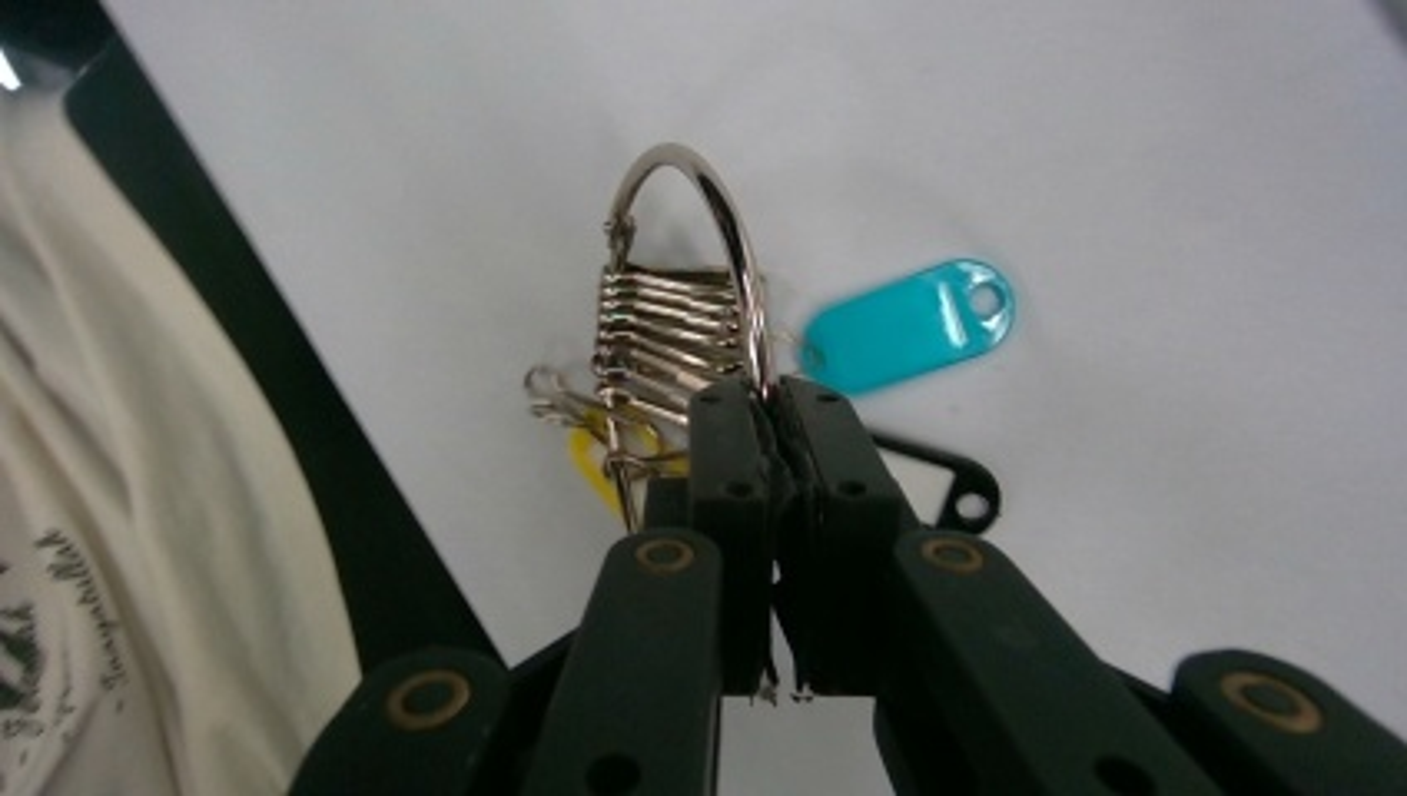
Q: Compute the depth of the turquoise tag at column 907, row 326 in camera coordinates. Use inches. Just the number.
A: 6.2
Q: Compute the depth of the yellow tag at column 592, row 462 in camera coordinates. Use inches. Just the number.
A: 7.4
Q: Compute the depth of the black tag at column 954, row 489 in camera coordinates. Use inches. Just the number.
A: 6.6
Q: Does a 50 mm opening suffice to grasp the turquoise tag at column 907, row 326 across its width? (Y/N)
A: Y
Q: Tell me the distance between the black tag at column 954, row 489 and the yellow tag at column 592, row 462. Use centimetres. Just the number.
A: 8.9
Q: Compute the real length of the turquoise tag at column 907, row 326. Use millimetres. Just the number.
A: 47
